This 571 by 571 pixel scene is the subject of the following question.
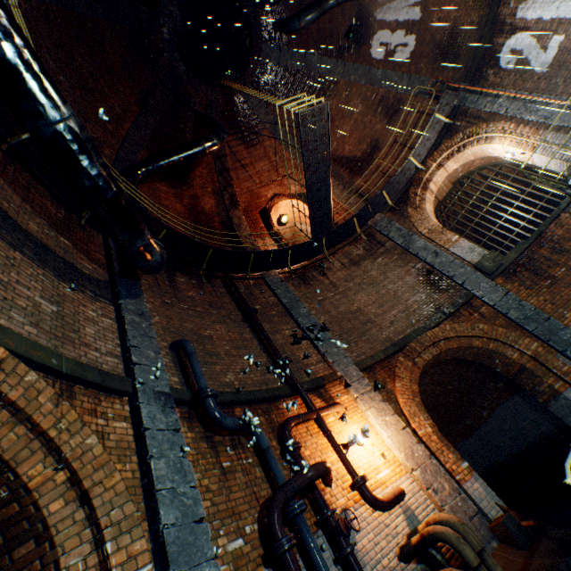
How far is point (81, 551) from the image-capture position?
8.02 ft

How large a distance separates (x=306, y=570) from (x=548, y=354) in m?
8.10

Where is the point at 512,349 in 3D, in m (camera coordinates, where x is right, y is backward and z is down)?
(6.57, -8.26, 1.85)

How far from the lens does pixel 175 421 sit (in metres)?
4.27

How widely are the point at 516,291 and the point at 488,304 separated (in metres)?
0.90

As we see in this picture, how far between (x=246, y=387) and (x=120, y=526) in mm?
3853

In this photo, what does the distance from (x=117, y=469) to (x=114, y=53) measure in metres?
13.1

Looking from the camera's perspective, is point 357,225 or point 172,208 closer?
point 172,208

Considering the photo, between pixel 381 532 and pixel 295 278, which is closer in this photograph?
pixel 381 532

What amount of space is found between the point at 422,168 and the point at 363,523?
477 inches

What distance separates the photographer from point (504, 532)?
532 centimetres

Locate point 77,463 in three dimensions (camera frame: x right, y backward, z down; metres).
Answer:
(-2.02, -2.76, 1.72)

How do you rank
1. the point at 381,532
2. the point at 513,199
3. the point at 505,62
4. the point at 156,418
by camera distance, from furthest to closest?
the point at 513,199 > the point at 505,62 > the point at 381,532 > the point at 156,418

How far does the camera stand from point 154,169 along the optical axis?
9.90 meters

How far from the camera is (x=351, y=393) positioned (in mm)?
7594

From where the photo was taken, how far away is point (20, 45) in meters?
3.20

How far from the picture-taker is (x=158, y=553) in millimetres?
2900

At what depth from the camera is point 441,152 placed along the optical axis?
1142cm

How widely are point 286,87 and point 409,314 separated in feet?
40.0

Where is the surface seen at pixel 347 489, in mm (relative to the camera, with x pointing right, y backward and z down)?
(1216, -5598, 3997)

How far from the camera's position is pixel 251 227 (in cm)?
1320

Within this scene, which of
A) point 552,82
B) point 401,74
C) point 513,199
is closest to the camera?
point 552,82

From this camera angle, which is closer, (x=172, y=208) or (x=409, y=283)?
(x=409, y=283)
